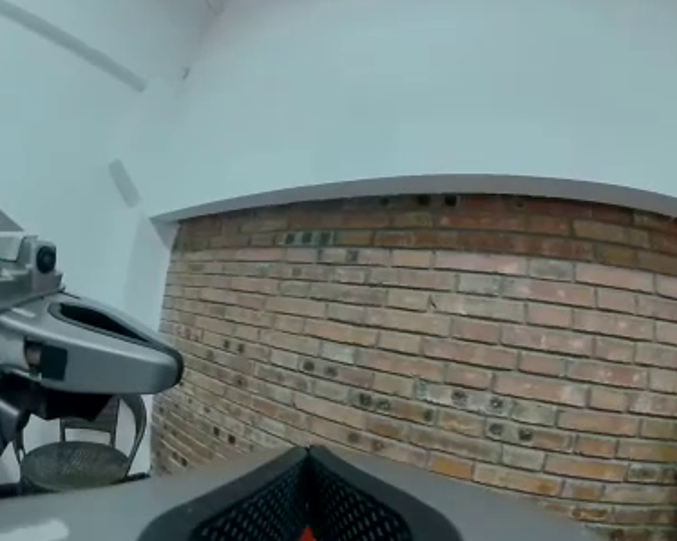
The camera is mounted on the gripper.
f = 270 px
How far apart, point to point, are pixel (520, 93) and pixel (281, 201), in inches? Around 30.6 inches
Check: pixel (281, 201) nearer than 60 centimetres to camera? Nope
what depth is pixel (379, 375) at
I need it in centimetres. Around 71.7 centimetres
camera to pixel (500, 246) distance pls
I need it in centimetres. Around 67.9 centimetres
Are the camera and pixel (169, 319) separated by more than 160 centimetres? Nope
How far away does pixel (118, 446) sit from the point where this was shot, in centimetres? Around 90.9 centimetres
